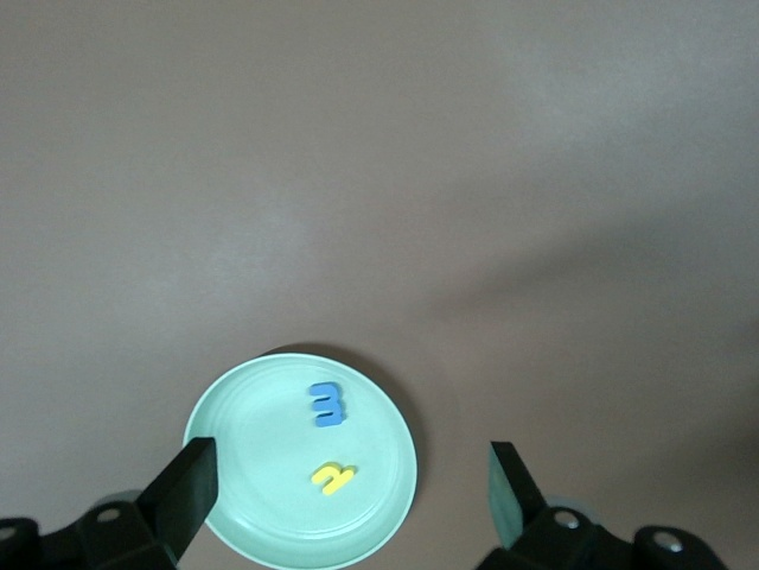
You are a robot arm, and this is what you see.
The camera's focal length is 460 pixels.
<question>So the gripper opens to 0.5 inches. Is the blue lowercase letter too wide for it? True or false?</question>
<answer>true</answer>
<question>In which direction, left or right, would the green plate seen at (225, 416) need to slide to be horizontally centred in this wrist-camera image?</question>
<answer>right</answer>
